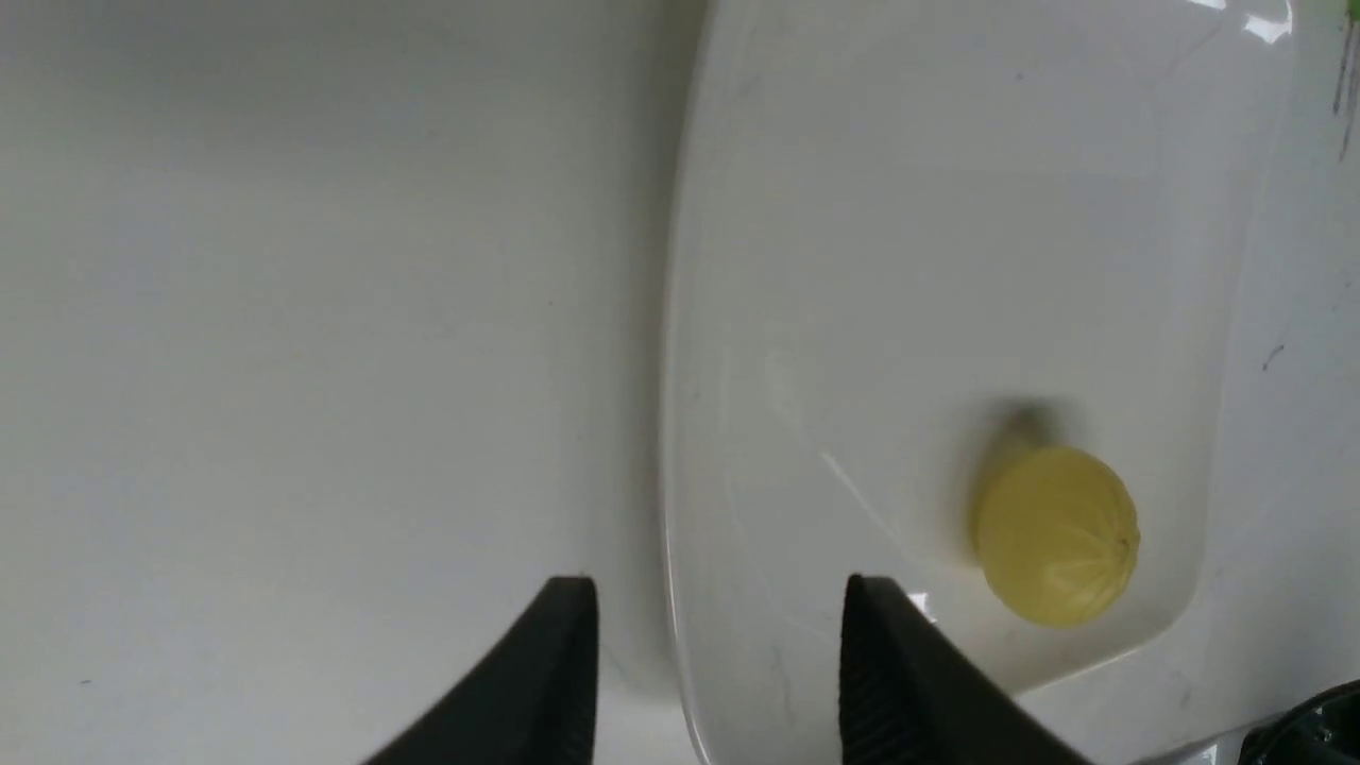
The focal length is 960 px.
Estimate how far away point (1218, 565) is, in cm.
40.6
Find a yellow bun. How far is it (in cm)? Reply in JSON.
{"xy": [1058, 536], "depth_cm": 28.1}
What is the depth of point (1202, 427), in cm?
36.7
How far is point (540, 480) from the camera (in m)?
0.218
